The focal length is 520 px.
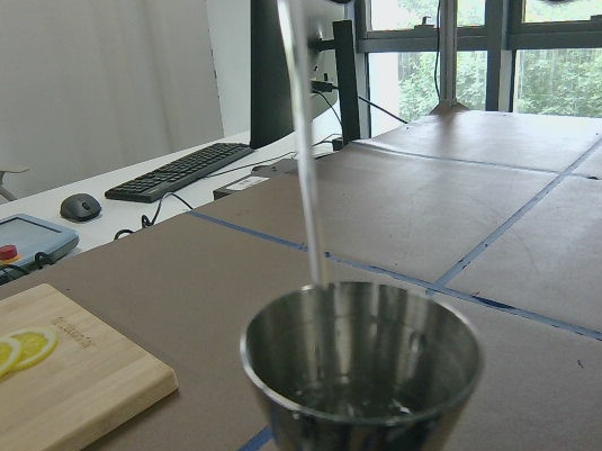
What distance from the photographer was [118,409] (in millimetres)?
366

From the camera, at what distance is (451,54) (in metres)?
1.201

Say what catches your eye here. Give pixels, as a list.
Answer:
- thin clear stream (304, 170)

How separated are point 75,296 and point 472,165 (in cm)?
62.5

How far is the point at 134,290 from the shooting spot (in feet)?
1.815

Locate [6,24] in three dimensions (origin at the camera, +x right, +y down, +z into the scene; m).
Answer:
(-1.269, -0.868, 2.250)

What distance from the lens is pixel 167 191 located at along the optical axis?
117.3cm

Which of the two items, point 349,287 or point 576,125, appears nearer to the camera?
point 349,287

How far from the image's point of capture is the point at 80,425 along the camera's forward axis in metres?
0.349

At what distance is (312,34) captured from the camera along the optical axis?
1.052 metres

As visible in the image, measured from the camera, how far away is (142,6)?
237.2cm

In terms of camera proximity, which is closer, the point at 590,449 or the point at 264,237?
the point at 590,449

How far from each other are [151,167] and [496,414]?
1.215 meters

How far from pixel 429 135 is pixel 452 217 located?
44.5 cm

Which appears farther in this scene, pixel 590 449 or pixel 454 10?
pixel 454 10

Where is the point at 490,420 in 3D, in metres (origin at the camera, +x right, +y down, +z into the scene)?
(0.124, 0.128, 0.344)

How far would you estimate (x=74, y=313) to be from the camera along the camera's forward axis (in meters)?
0.485

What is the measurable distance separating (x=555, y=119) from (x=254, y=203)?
71.4cm
